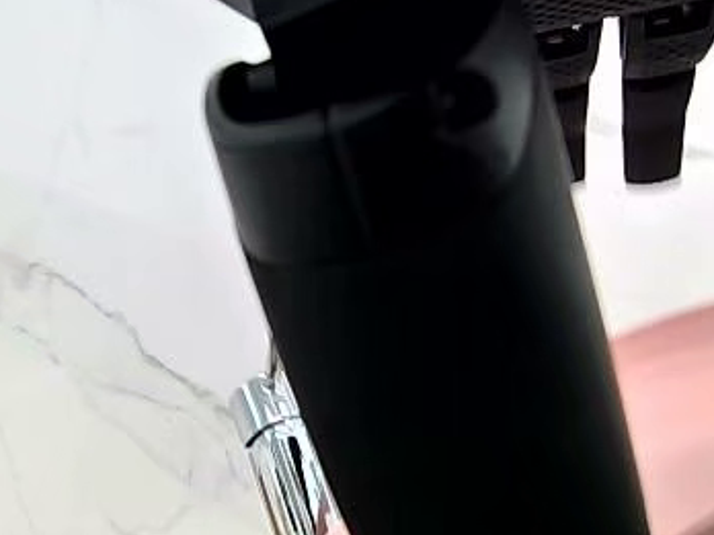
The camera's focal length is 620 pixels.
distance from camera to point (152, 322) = 18.4 inches
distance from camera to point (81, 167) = 19.9 inches
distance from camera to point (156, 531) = 16.9 inches
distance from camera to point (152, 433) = 17.6 inches
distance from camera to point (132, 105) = 20.0 inches
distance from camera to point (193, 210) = 18.9 inches
